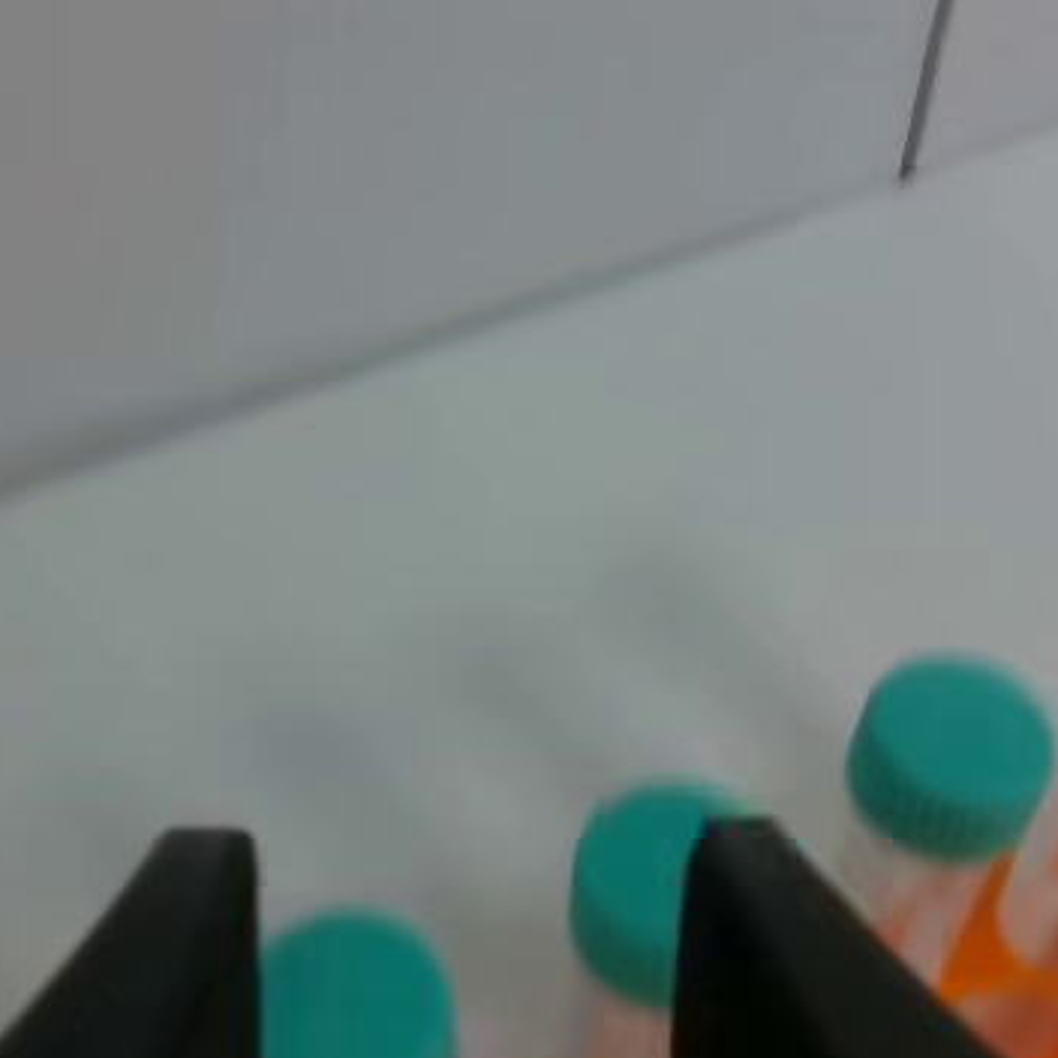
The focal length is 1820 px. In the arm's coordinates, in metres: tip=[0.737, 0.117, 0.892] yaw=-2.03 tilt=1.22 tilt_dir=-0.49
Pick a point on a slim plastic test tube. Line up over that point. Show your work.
Slim plastic test tube: pixel (350, 1056)
Going straight down, the gripper lands: below the picture
Error right in the picture ≈ -0.007 m
Error up in the picture ≈ 0.024 m
Picture right, in the arm's axes = (cos(yaw), sin(yaw)) = (cos(-2.03), sin(-2.03)) = (-0.443, -0.896)
Picture up, in the arm's axes = (-sin(yaw), cos(yaw)) = (0.896, -0.443)
Move = error right × picture right + error up × picture up = -0.007 × (-0.443, -0.896) + 0.024 × (0.896, -0.443) = (0.025, -0.004) m
Goal = tip + move = (0.737, 0.117) + (0.025, -0.004) = (0.762, 0.113) m
Distance to move = √(0.025² + (-0.004)²) = 0.025 m
Lined up already (within 0.02 m)? 0.025 ≥ 0.02, so no
